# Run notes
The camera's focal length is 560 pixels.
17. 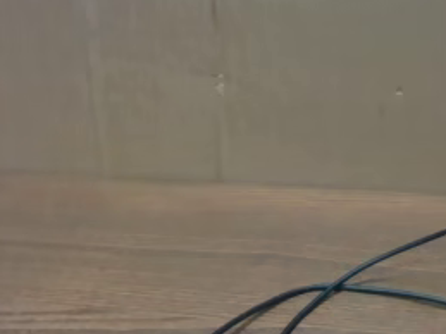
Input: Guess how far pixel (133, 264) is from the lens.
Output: The camera is 502 mm from pixel (133, 264).
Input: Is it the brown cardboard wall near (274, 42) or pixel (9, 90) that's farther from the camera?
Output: That's pixel (9, 90).
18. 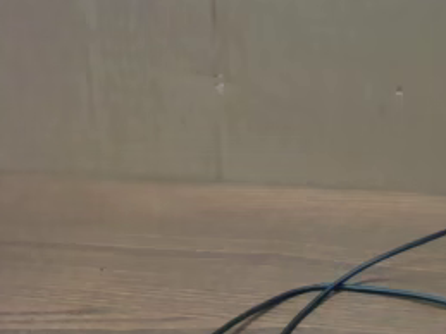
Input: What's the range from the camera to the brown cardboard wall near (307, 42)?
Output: I'd say 585 mm.
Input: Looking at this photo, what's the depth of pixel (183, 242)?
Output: Around 534 mm.
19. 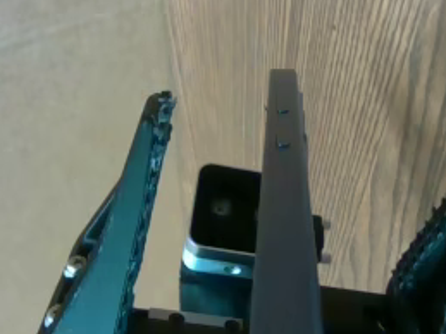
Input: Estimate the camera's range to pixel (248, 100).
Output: 453 mm from the camera.
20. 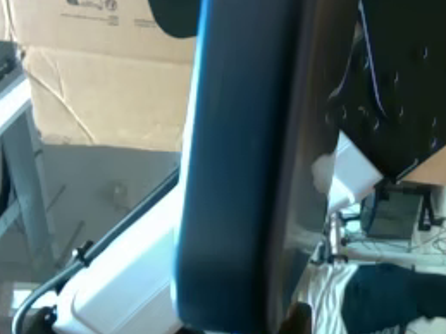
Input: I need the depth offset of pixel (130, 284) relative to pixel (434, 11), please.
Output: 84 mm behind.
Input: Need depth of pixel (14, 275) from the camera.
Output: Its depth is about 4773 mm.
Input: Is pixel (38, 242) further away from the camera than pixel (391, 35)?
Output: Yep.
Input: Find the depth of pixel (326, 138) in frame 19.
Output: It's 381 mm away.
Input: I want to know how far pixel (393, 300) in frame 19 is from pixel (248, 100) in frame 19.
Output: I'd say 282 mm.
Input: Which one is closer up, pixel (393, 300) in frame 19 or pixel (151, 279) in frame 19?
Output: Going with pixel (393, 300) in frame 19.
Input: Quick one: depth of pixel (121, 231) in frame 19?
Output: Looks like 134 mm.
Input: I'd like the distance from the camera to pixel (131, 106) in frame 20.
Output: Depth: 837 mm.
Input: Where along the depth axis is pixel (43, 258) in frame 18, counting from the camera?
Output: It's 518 mm away.
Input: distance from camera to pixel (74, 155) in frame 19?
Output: The camera is 567 mm from pixel (74, 155) in frame 19.
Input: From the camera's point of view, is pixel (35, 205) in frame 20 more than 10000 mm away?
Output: Nope.
